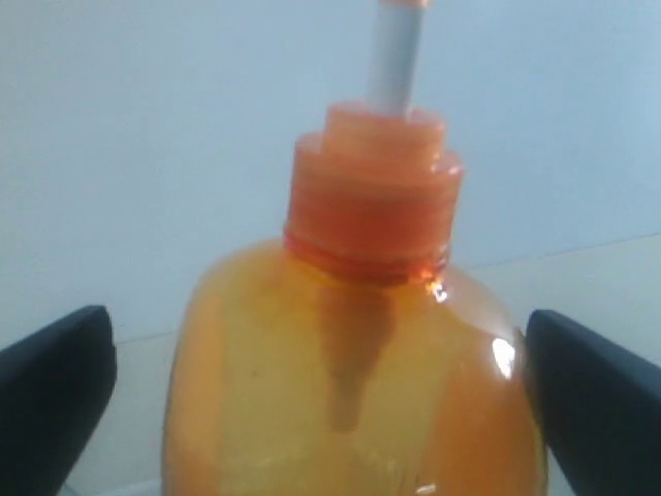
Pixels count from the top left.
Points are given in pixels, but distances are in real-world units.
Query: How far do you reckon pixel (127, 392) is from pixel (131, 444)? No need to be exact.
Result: Roughly 6 centimeters.
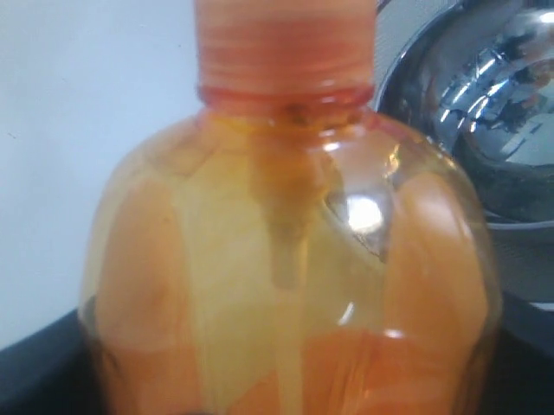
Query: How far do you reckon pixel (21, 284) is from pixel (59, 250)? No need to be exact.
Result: Roughly 5 centimeters.
